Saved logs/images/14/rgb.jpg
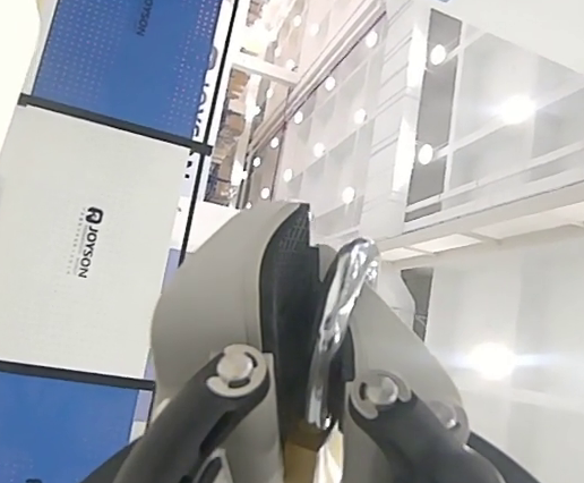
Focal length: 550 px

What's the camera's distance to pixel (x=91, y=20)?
About 10.4ft from the camera.
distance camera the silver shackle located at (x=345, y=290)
Roughly 0.4ft.
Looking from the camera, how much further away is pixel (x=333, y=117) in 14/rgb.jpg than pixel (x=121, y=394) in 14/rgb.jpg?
Estimated 12.4ft.
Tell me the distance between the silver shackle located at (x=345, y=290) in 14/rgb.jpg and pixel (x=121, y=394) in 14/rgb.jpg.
10.4ft
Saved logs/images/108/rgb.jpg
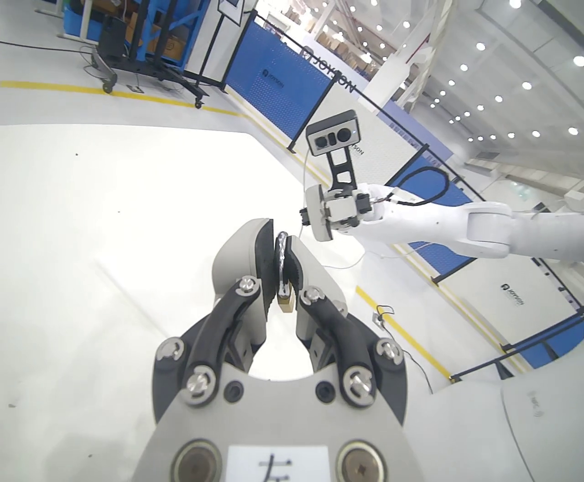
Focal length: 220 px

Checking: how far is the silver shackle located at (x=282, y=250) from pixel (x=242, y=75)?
Roughly 12.7ft.
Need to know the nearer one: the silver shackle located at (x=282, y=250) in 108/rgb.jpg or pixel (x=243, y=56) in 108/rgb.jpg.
The silver shackle located at (x=282, y=250) in 108/rgb.jpg, I think.
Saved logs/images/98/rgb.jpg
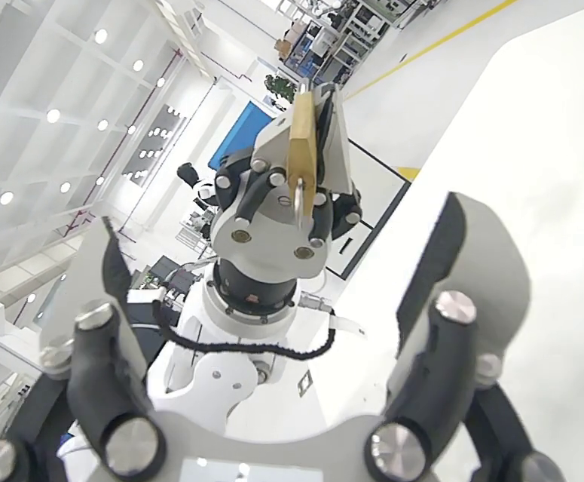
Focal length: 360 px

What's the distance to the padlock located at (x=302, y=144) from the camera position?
Depth: 0.5ft.
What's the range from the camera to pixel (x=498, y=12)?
I'd say 8.9ft.
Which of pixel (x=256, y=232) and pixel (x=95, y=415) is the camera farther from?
pixel (x=256, y=232)
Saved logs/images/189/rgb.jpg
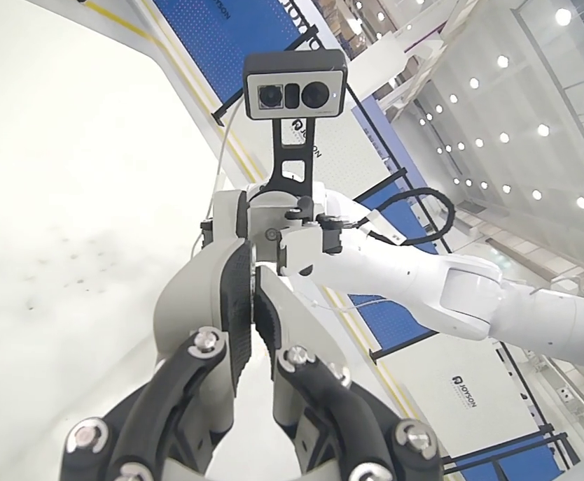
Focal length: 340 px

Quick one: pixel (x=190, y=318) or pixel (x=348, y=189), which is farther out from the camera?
Pixel (x=348, y=189) is the more distant one.
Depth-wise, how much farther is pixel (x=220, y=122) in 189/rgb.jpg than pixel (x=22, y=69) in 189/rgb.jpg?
That's about 9.9ft.
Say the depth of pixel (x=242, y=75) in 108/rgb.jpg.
Roughly 10.2ft.
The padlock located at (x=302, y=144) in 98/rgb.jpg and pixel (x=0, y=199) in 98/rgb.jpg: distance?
roughly 20.7ft
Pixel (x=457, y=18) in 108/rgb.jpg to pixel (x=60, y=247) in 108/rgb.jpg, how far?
Just about 20.2ft.
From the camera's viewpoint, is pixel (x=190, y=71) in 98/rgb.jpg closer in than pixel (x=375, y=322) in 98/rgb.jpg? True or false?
False
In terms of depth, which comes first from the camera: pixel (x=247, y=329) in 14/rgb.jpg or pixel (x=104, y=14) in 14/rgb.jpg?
Pixel (x=247, y=329) in 14/rgb.jpg is in front.
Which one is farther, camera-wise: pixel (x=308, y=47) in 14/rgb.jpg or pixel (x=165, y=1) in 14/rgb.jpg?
Looks like pixel (x=308, y=47) in 14/rgb.jpg.
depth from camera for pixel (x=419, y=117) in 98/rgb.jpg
Close to 9.8ft.
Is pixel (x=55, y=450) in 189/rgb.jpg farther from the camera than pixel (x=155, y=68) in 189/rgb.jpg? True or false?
False
